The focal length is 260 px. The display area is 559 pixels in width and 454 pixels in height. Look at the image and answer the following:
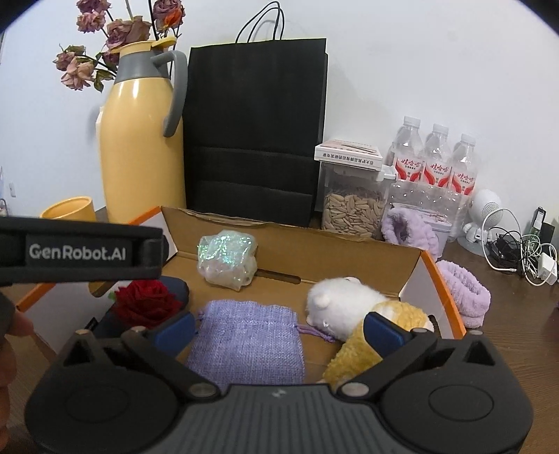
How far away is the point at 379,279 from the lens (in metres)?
0.289

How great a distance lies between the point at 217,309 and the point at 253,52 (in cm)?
40.5

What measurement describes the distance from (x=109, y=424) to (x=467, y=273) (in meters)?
0.358

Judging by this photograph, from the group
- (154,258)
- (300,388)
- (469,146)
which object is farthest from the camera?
(469,146)

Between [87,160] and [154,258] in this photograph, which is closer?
[154,258]

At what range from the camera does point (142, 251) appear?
3.22 inches

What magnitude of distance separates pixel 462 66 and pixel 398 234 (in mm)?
409

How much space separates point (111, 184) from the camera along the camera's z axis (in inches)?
12.78

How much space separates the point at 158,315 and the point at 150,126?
0.264 m

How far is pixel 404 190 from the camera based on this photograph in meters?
0.445

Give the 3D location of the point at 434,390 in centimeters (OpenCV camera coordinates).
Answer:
(4.0, 3.6, 5.1)

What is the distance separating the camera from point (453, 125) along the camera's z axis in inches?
15.67

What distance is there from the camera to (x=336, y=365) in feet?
0.543

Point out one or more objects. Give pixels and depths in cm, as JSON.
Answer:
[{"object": "purple cloth bag", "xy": [246, 343], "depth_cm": 20.9}, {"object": "rose", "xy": [145, 302], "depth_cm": 18.1}, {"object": "black paper bag", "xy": [254, 129], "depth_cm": 40.3}]

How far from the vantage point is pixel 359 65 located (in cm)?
39.6

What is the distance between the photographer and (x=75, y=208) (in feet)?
1.085

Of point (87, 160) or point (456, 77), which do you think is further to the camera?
point (87, 160)

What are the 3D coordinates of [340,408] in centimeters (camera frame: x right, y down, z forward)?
(1.4, 3.6, 5.1)
